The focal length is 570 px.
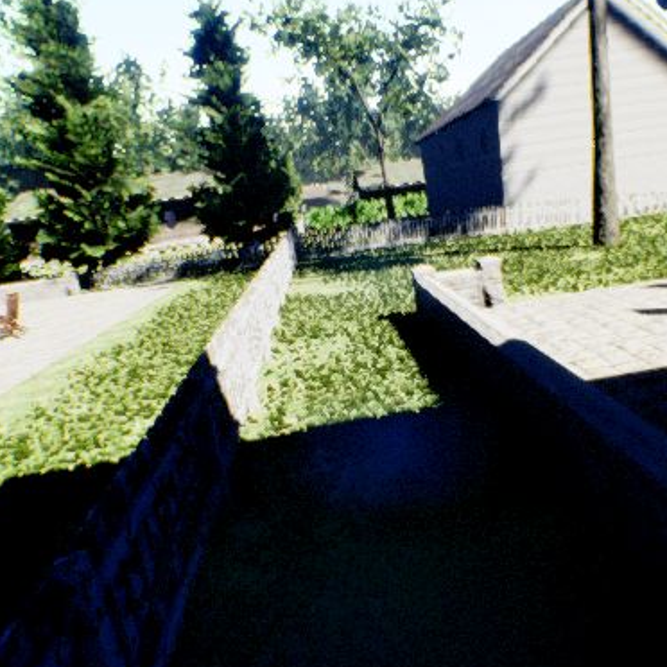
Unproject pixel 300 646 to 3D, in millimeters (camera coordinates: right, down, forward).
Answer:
(-197, 1956, 3557)

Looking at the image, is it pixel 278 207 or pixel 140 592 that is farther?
pixel 278 207

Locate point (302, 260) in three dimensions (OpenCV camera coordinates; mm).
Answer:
(-1380, -3391, 27410)

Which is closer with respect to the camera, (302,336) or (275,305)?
(302,336)

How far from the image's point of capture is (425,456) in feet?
18.7

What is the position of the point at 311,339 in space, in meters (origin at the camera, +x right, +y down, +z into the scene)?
(-0.40, 0.14, 11.40)

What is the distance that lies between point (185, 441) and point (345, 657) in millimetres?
2010

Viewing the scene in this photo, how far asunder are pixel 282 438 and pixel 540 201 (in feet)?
78.3

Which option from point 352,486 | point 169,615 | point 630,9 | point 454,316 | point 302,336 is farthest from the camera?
point 630,9

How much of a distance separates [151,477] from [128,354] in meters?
9.52

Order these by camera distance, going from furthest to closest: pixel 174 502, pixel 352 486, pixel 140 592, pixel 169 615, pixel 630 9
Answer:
pixel 630 9
pixel 352 486
pixel 174 502
pixel 169 615
pixel 140 592

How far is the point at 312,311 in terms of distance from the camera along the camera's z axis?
14.5 m

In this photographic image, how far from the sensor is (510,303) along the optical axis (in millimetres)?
11635

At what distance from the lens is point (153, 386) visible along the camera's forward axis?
9776mm

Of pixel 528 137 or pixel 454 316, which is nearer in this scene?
pixel 454 316

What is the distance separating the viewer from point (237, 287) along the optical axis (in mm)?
20768

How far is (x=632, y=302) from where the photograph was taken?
1022cm

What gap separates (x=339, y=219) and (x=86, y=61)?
87.4 ft

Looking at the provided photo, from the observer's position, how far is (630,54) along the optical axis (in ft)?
83.7

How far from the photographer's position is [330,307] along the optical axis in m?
14.4

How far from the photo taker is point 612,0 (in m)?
25.0

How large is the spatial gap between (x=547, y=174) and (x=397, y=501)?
25.4 metres

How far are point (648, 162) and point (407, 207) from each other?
26200 mm
